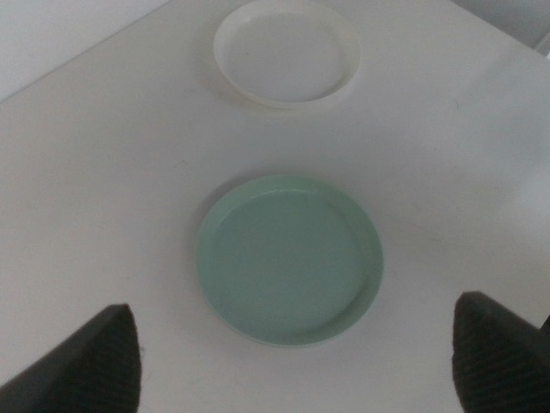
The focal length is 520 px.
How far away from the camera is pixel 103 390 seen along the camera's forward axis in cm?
10.0

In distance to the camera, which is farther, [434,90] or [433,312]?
[434,90]

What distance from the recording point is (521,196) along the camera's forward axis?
0.595m

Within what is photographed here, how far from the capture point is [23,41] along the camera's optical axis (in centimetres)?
59.8

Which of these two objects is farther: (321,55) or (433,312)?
(321,55)

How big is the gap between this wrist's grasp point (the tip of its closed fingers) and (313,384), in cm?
38.0

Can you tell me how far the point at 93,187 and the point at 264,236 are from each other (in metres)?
0.201

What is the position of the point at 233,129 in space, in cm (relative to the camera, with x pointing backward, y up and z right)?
(-64.1, 9.6, -5.2)

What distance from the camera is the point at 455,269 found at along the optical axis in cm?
54.1

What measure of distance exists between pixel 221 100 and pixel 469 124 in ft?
1.036

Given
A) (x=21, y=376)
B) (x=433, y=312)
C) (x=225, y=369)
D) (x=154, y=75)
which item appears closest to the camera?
(x=21, y=376)

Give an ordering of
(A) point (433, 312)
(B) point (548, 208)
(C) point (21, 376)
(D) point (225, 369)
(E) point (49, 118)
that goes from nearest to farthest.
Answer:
(C) point (21, 376)
(D) point (225, 369)
(A) point (433, 312)
(B) point (548, 208)
(E) point (49, 118)

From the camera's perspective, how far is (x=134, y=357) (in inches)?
4.65

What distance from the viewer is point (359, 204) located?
56.4 cm

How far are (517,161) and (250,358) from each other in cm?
39.6

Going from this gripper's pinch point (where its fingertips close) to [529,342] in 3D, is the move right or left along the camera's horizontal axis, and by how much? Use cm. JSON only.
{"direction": "right", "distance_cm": 3.9}

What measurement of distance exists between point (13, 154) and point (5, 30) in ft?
0.445

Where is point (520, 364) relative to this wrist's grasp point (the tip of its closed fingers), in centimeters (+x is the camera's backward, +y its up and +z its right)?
(3.0, 0.4, 3.7)

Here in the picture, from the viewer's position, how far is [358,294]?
52.0 centimetres

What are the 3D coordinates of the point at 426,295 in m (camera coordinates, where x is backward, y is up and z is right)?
(-0.524, -0.090, 0.153)

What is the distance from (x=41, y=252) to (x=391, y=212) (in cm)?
37.3

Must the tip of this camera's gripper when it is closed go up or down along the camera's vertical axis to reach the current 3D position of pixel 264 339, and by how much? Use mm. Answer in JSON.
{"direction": "down", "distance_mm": 91}

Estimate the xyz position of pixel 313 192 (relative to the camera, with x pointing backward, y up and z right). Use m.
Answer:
(-0.586, 0.016, 0.043)

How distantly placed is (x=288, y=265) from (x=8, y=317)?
0.894 feet

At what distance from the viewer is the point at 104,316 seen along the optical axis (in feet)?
0.362

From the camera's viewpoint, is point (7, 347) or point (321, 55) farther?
point (321, 55)

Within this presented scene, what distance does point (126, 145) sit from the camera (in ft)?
2.040
